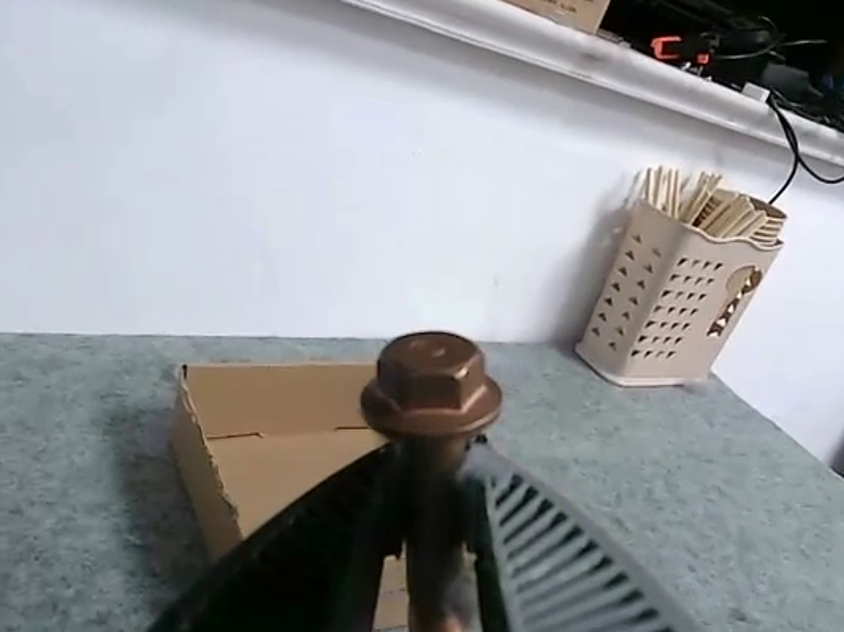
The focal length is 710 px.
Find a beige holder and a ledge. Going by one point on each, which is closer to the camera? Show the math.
Beige holder: at (675, 309), depth ≈ 61.7 cm
Ledge: at (583, 53), depth ≈ 49.2 cm
Depths: 49.2 < 61.7
Answer: ledge
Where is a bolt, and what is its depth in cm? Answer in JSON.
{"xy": [429, 393], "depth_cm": 10.9}
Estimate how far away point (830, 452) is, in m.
1.076
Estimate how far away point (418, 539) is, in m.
0.110
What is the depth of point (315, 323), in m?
0.541
